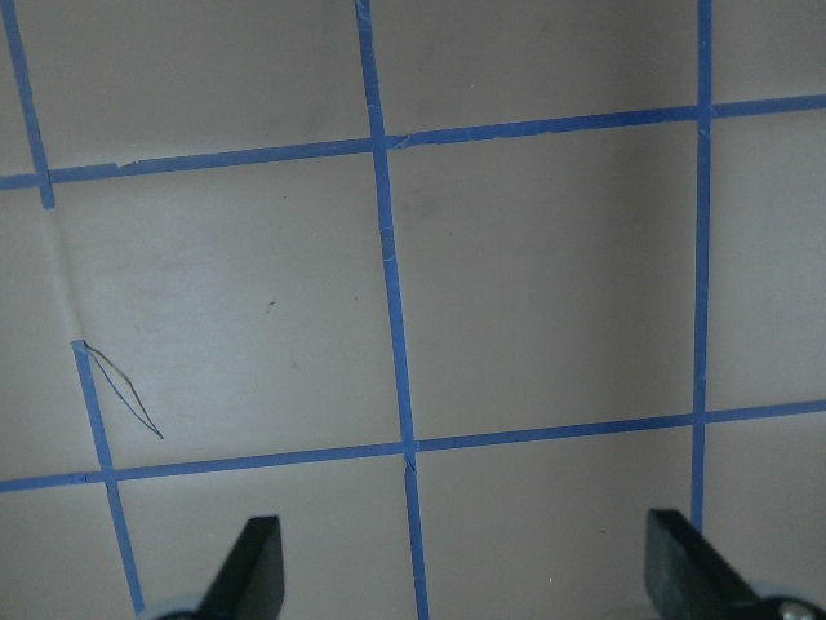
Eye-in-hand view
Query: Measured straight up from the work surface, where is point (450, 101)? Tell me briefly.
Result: Its height is 0 millimeters.
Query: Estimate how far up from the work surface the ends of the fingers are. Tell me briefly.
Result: The tips are 310 millimeters up.
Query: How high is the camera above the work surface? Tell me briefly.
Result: It's 452 millimeters up.
